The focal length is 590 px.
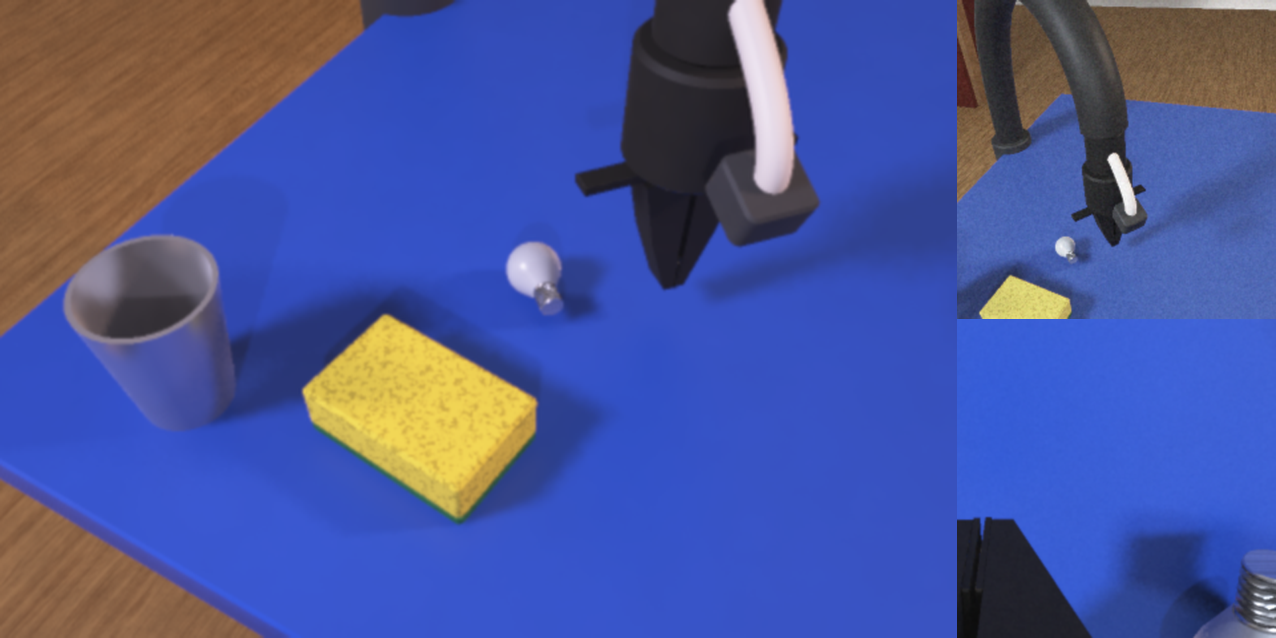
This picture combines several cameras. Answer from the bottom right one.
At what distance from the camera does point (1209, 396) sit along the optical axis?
0.139 meters

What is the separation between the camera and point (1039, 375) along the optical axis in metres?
0.131

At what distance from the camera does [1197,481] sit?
148mm

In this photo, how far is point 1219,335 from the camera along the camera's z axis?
13.3cm

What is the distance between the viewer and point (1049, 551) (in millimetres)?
150
